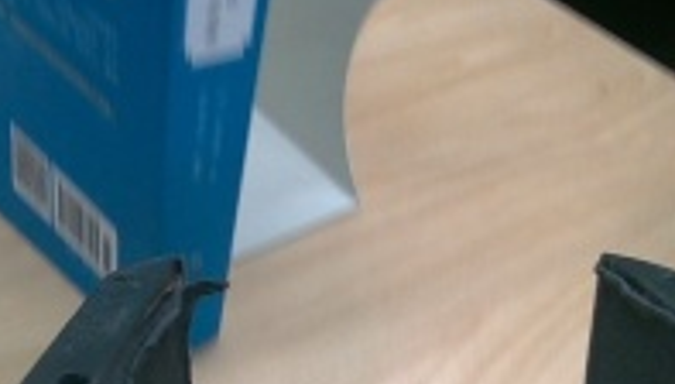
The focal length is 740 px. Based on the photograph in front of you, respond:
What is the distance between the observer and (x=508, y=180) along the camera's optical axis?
1.275ft

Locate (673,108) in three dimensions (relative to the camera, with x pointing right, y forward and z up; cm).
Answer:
(21.3, 48.5, 5.2)

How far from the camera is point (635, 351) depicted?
87mm

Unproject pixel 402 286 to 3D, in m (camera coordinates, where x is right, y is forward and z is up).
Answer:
(0.027, 0.312, -0.040)

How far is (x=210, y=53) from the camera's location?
7.22 inches

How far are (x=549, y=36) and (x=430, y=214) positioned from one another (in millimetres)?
230

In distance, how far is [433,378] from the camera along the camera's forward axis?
0.276m

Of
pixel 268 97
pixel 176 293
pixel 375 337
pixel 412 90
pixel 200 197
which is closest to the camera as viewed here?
pixel 176 293

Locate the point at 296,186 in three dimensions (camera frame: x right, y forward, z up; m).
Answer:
(-0.019, 0.339, 0.002)

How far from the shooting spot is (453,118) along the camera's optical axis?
421 millimetres

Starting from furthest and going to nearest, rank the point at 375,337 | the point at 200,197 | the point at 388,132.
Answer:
the point at 388,132 → the point at 375,337 → the point at 200,197

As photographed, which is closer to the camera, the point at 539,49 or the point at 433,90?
the point at 433,90

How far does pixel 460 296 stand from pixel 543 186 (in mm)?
105

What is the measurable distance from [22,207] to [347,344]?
0.133 meters

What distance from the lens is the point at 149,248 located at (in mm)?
219

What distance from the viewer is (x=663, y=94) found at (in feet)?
1.625

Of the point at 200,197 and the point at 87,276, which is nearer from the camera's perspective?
the point at 200,197

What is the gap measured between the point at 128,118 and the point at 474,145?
24.2 centimetres

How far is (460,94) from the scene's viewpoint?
0.442 meters

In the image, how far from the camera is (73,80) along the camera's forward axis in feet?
0.705

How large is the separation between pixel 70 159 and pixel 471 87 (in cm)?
27.7

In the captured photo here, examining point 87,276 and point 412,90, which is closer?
point 87,276

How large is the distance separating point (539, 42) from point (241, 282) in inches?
12.30
